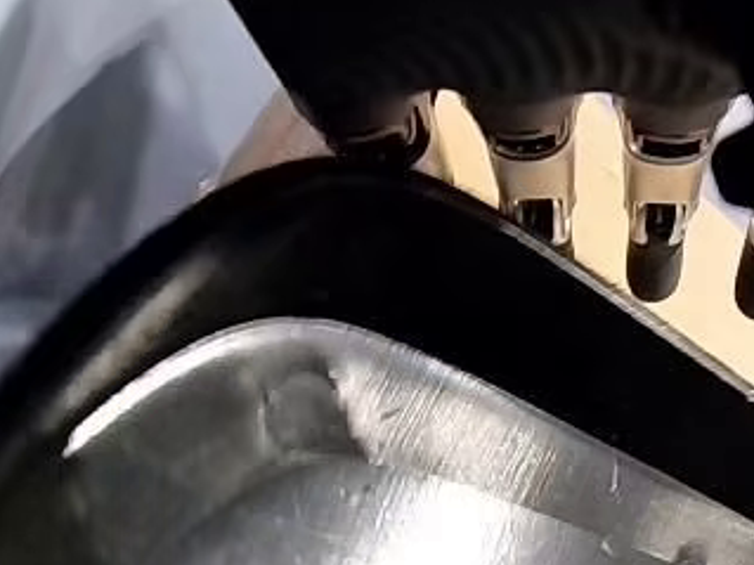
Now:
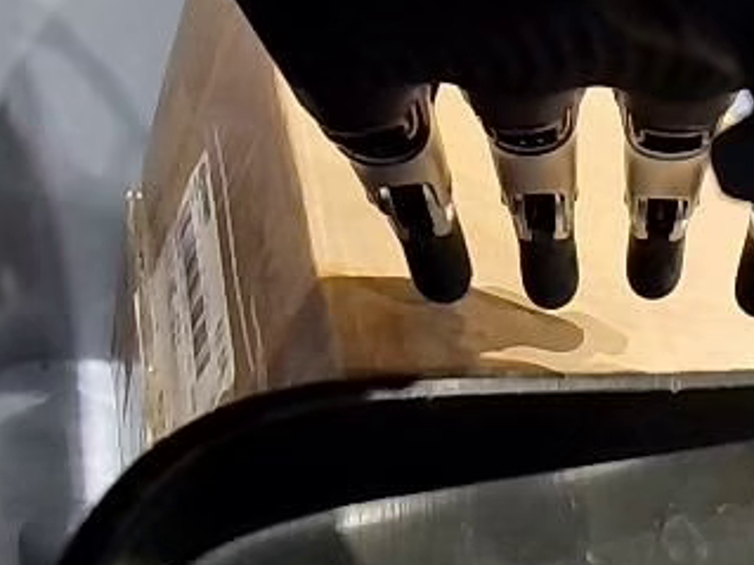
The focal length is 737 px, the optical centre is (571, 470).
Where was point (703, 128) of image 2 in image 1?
on the gripper
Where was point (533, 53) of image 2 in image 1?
on the gripper
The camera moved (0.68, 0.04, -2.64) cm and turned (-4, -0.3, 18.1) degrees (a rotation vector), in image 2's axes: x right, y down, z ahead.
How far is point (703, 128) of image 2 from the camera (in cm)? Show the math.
Same point in image 1: it moves with the camera, so can't triangulate
Depth ≈ 12.3 cm
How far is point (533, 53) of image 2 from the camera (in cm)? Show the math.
Same point in image 1: it moves with the camera, so can't triangulate
Depth ≈ 8.1 cm
